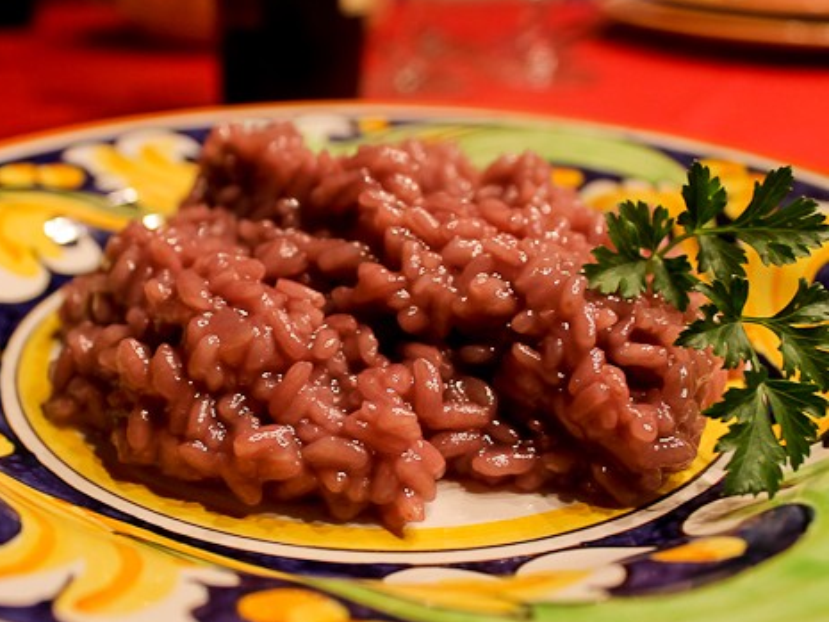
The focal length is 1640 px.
At full length, the red wine risotto at column 377, row 337 measures close to 13.5 cm.
The real-world distance between the green garnish at column 722, row 316 and the red wine risotto at column 377, row 337 is approximately 7.1 cm.
From the lens, the green garnish is about 32.8 cm away.
The distance between the lens and the red wine risotto at column 377, row 337 is 34.6 cm.
